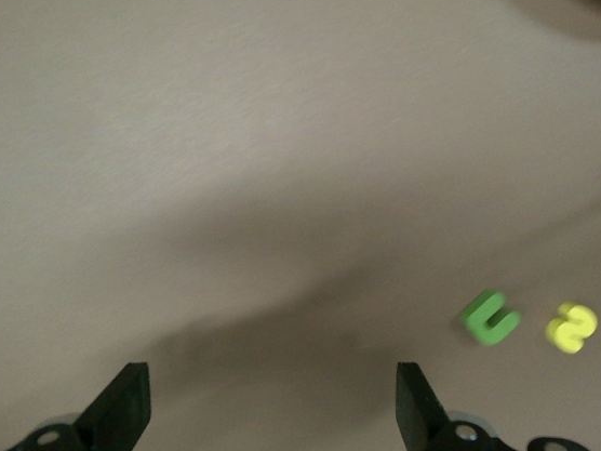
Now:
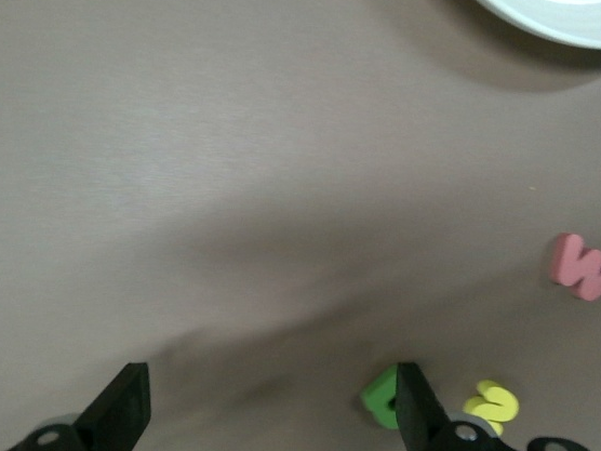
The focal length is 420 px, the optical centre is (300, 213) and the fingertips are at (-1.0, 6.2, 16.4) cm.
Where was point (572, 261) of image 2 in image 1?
out of view
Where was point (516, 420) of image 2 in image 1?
[594, 336]
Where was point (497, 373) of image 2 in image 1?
[579, 295]
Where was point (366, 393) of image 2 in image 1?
[466, 314]
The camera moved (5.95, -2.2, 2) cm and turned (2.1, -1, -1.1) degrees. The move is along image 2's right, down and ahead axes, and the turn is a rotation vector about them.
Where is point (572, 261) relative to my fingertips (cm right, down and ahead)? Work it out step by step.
In image 1: out of view, so can't triangulate
Depth: about 20.1 cm
Right of the camera = (x - centre x) * depth / focal length = (572 - 300) * 20.1 / 420 = 13.0 cm
Down from the camera = (y - centre y) * depth / focal length = (261 - 213) * 20.1 / 420 = 2.3 cm
Offset = (right, down, depth) - fingertips = (13.0, 2.3, 20.1) - (-1.0, 6.2, 16.4) = (14.0, -3.9, 3.7) cm
Would closing now pinch that exact spot? no
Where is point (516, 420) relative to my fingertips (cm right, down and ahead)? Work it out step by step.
In image 1: (594, 336)
Lens distortion: small
With the camera's turn undone = (594, 336) rotated by (-2.1, 1, 1.1) degrees = (606, 360)
Parallax in x = 606 - 516 = 90 px
Pixels from centre = 606 - 300 = 306 px
Depth = (focal length * move right - pixels from centre * move ahead) / parallax = (420 * 5.95 - 306 * 2) / 90 = (2499 - 612) / 90 = 1887 / 90 = 21.0 cm
Right of the camera: about 10.9 cm
Down from the camera: about 10.5 cm
Offset = (right, down, depth) - fingertips = (10.9, 10.5, 21.0) - (-1.0, 6.2, 16.4) = (11.9, 4.3, 4.6) cm
Would closing now pinch that exact spot? no
